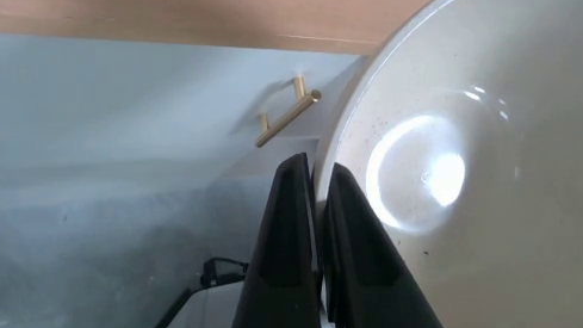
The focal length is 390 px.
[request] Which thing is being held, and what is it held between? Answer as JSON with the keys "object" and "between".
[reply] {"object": "white bowl", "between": "two black gripper fingers"}
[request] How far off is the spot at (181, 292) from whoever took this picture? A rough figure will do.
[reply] approx. 84 centimetres
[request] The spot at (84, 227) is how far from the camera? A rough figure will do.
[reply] approx. 77 centimetres
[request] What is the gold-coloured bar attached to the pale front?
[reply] It is a handle for pulling open a drawer or cabinet.
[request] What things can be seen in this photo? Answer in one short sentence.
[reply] A shiny white bowl, black gripper fingers, a gold handle on a pale front and a wooden counter edge can be seen.
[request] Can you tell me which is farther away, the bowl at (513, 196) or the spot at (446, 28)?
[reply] the bowl at (513, 196)
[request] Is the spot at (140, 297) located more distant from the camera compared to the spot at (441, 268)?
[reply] yes
